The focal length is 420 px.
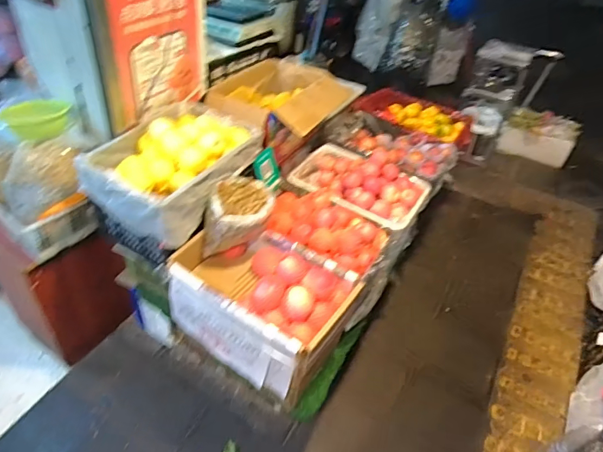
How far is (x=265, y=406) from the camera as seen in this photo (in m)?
1.52

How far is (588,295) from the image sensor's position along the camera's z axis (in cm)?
206.0

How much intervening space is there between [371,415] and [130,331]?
94.1cm

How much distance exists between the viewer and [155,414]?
140.7 cm

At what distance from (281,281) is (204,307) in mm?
219

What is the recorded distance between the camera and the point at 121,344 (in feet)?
5.04

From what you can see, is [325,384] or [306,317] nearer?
[306,317]

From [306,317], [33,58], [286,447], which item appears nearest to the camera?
[306,317]

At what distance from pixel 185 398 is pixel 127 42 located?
1161 millimetres

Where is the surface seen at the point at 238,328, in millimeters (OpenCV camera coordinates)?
(-161, 260, 1068)

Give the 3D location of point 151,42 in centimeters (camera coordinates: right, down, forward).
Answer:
(-46.0, -56.2, 126.1)

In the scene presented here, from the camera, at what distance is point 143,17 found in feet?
3.95

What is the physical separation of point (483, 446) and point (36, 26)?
196.3 cm

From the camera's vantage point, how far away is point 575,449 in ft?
4.52

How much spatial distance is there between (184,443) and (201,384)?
0.19m

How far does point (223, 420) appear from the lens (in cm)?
140.9

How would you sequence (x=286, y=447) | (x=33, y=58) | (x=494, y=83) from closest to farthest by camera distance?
1. (x=33, y=58)
2. (x=286, y=447)
3. (x=494, y=83)

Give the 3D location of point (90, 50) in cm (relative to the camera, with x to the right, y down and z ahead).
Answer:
(-56.8, -47.4, 109.7)

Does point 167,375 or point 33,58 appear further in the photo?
point 167,375

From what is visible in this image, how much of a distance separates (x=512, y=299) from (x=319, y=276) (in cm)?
132.6

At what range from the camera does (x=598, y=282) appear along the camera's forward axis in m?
2.01

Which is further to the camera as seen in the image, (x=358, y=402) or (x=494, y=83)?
(x=494, y=83)

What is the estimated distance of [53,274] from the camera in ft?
4.18
